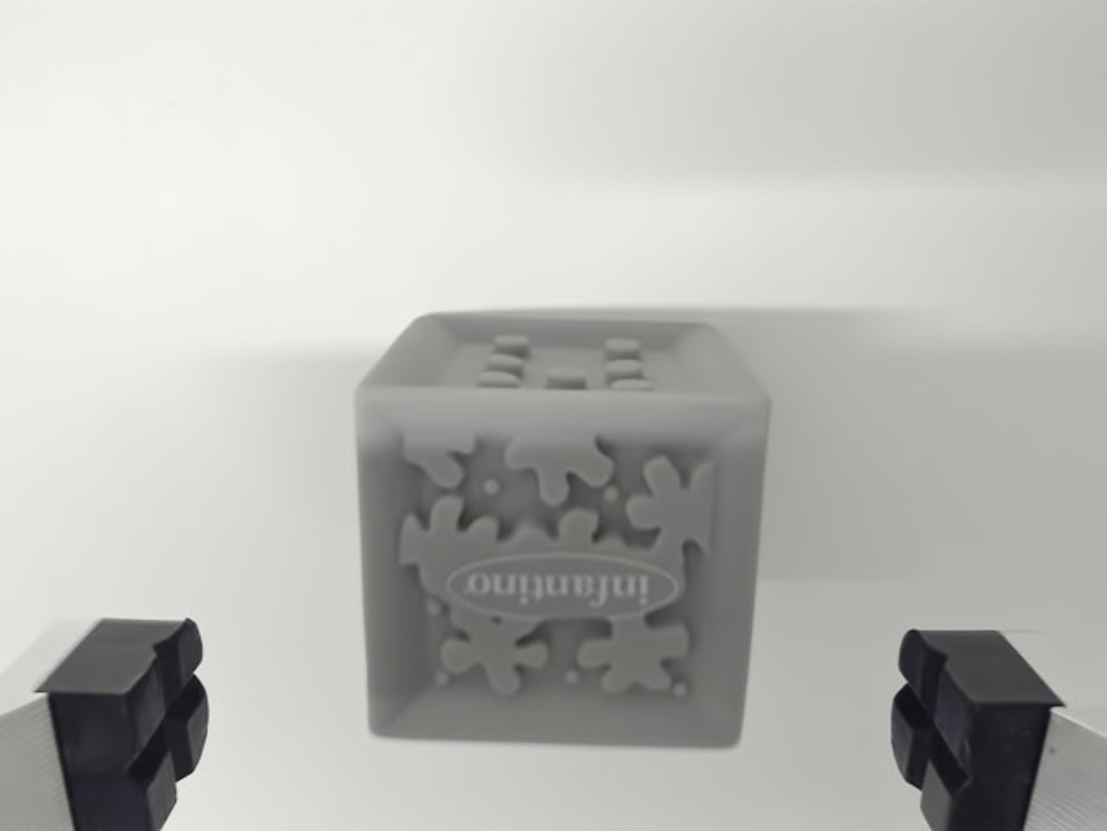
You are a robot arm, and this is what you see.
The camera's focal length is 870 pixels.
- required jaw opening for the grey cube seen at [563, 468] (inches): 2.1
